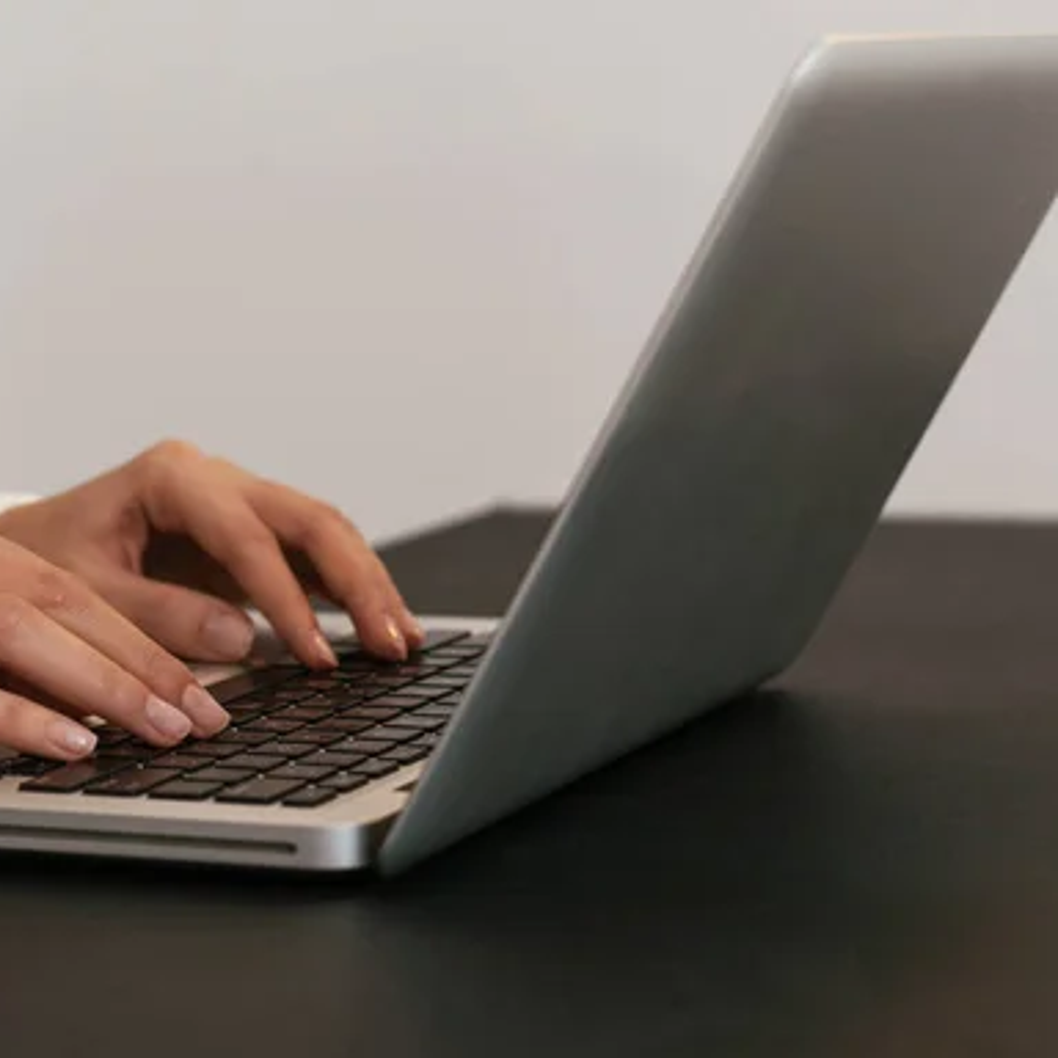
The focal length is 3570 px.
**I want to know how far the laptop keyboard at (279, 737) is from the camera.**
105.5 centimetres

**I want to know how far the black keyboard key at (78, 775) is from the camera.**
100.9 centimetres

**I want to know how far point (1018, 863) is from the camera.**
96.9 centimetres

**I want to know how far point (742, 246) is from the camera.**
89.9 centimetres

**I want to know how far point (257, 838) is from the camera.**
95.0 centimetres

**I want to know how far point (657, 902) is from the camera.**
93.5 centimetres

